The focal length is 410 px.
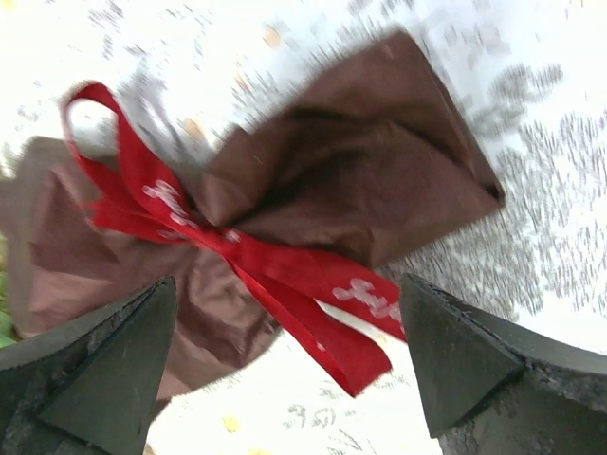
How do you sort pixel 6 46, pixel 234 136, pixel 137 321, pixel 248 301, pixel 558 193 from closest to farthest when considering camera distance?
pixel 137 321 < pixel 234 136 < pixel 558 193 < pixel 248 301 < pixel 6 46

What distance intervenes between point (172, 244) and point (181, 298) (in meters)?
0.034

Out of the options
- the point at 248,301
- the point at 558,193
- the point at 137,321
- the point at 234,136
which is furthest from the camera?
the point at 248,301

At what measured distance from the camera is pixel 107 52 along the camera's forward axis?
280mm

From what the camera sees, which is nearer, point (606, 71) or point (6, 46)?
point (606, 71)

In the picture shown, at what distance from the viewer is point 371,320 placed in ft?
0.695

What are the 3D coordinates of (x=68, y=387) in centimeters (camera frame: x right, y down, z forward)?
(-4.4, 3.0, 7.5)

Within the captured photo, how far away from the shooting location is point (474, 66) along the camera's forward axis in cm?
20.3

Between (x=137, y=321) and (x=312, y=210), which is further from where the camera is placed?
(x=312, y=210)

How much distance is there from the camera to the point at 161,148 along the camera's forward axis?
0.281 meters

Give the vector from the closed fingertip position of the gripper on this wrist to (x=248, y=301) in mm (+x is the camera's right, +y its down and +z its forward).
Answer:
(-26, 23, 85)

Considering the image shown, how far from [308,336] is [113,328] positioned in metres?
0.119

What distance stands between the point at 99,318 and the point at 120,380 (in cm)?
1.6

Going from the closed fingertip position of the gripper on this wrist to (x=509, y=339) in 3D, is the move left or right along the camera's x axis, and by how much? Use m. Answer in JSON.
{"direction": "right", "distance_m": 0.048}

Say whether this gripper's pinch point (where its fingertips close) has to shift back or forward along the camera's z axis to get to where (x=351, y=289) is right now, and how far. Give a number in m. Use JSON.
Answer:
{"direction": "forward", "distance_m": 0.056}

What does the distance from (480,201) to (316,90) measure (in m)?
0.087

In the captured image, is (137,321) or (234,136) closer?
(137,321)

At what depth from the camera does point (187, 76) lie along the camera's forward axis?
0.261m

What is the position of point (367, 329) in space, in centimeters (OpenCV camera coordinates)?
(3.9, 6.3, 25.5)

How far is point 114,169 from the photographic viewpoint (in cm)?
25.1

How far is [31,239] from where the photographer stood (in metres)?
0.238

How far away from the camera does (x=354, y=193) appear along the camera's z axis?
0.196 meters

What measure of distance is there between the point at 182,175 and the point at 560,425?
21.3 cm

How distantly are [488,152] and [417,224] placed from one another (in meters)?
0.058

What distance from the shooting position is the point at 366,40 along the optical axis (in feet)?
0.716

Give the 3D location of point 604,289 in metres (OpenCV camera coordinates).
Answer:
(0.148, 0.031, 0.204)

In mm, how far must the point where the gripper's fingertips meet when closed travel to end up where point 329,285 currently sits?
56
